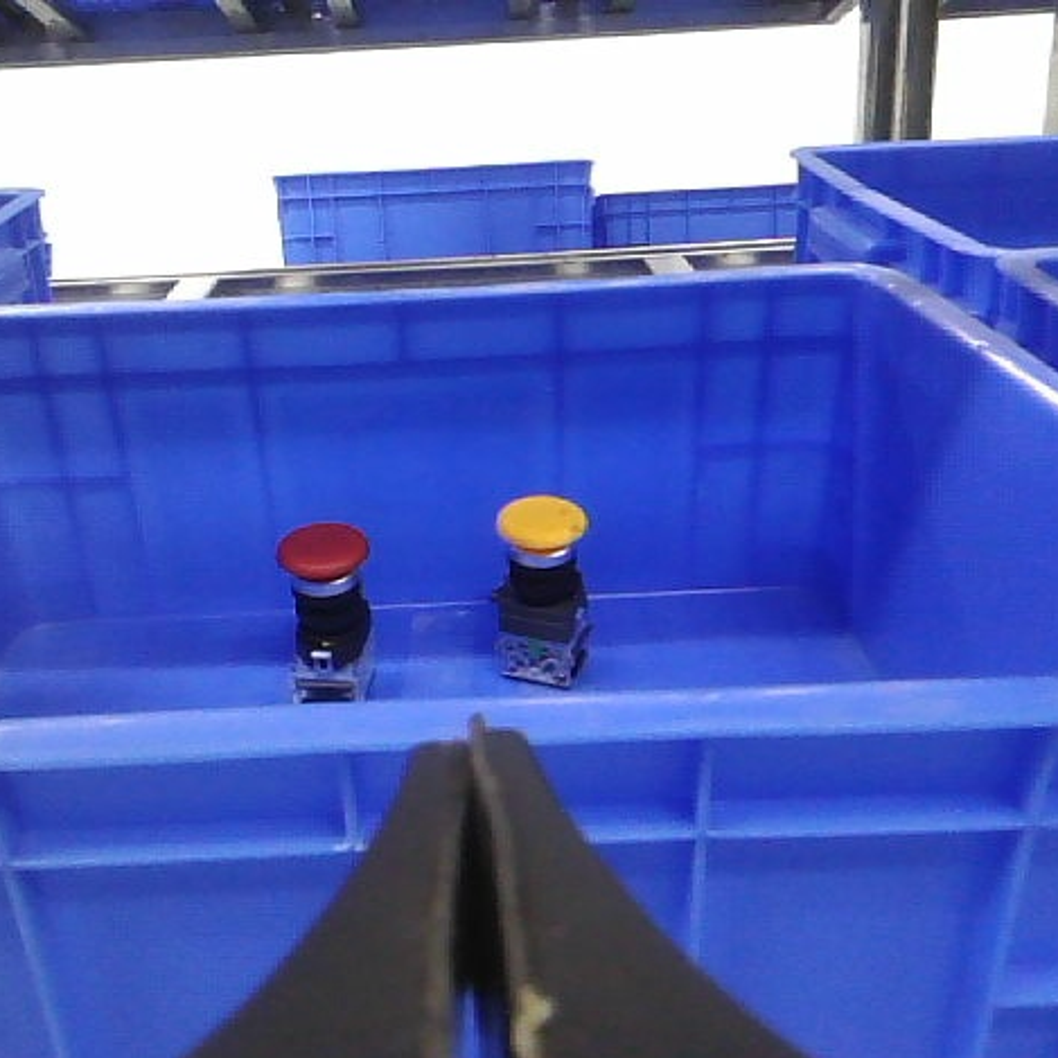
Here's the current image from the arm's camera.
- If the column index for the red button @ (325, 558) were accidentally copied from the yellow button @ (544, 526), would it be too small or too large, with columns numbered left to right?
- Too large.
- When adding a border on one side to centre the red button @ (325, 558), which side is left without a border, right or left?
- Right.
